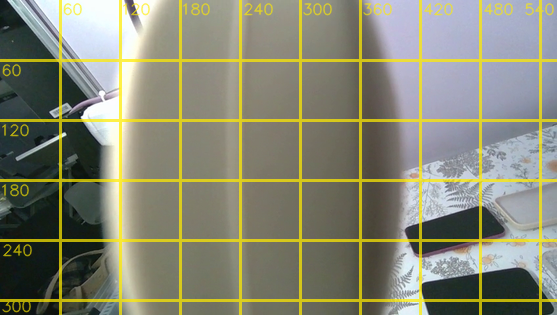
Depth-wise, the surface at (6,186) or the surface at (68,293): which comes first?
The surface at (68,293)
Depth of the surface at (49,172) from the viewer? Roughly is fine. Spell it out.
Three hundred six centimetres
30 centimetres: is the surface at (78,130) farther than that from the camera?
Yes
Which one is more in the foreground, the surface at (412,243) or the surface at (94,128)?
The surface at (94,128)
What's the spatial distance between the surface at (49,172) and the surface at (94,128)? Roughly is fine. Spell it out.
Three hundred fifty-four centimetres
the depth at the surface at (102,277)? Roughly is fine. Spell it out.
One hundred fourteen centimetres
